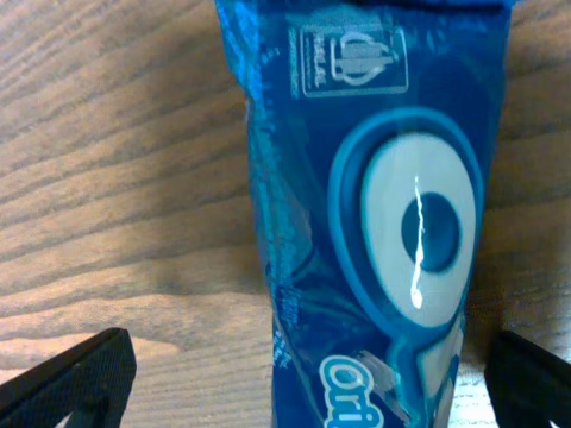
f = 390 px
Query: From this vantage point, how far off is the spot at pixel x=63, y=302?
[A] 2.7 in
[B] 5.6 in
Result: B
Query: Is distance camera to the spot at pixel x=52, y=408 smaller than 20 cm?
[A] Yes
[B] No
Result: A
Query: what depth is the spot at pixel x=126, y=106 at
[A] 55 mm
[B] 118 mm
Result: B
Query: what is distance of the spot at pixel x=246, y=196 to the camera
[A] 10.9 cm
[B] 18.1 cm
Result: A
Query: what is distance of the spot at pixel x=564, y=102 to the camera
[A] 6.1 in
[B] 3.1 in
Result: B
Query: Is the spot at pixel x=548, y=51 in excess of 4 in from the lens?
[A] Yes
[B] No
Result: B
